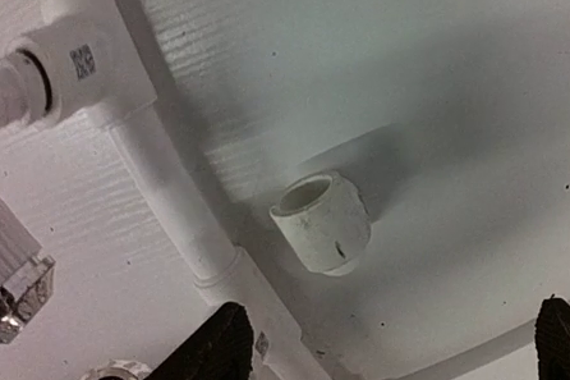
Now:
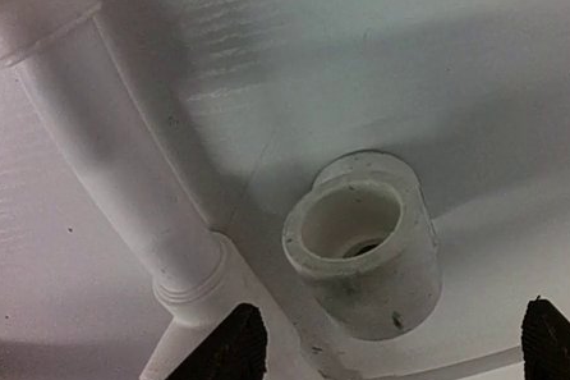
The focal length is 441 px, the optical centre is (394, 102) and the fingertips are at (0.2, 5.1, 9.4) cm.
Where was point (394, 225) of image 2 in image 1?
[327, 187]
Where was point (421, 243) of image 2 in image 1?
[344, 197]
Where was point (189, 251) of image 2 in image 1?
[216, 246]
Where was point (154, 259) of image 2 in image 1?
[193, 251]
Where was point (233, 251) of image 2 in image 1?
[245, 254]
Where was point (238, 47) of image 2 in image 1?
[235, 118]
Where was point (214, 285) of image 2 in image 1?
[232, 272]
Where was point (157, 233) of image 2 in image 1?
[196, 230]
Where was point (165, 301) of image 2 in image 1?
[199, 286]
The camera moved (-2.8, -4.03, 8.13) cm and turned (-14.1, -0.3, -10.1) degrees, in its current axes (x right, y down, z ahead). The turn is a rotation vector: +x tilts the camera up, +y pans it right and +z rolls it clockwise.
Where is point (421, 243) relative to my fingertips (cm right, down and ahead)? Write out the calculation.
In image 1: (344, 197)
Lens distortion: small
With the camera's turn undone = (344, 197) rotated by (14.1, 0.3, 10.1) degrees = (341, 78)
Parallax in y = 78 - 243 = -165 px
Pixels from centre = 78 - 102 = -24 px
Depth = (focal length * move down - pixels from centre * move ahead) / parallax = (441 * (-4.03) - (-24) * 8.13) / (-165) = (-1777.23 - (-195.12)) / (-165) = -1582.11 / (-165) = 9.6 cm
Right of the camera = (x - centre x) * depth / focal length = (421 - 394) * 9.6 / 441 = 0.6 cm
Down from the camera = (y - centre y) * depth / focal length = (243 - 102) * 9.6 / 441 = 3.1 cm
From the fingertips = (right, down, depth) - fingertips = (0.6, 3.1, 9.6) - (0.2, 5.1, 9.4) = (0.4, -2.0, 0.2) cm
Between the fingers? maybe
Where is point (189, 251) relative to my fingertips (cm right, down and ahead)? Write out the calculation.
In image 1: (216, 246)
Lens distortion: noticeable, but triangulation still works here
With the camera's turn undone = (216, 246) rotated by (14.1, 0.3, 10.1) degrees = (213, 102)
Parallax in y = 102 - 251 = -149 px
Pixels from centre = 102 - 102 = 0 px
Depth = (focal length * move down - pixels from centre * move ahead) / parallax = (441 * (-4.03) - 0 * 8.13) / (-149) = (-1777.23 - 0) / (-149) = -1777.23 / (-149) = 11.9 cm
Right of the camera: about -6.2 cm
Down from the camera: about 4.5 cm
From the fingertips = (right, down, depth) - fingertips = (-6.2, 4.5, 11.9) - (0.2, 5.1, 9.4) = (-6.4, -0.6, 2.5) cm
Between the fingers? no
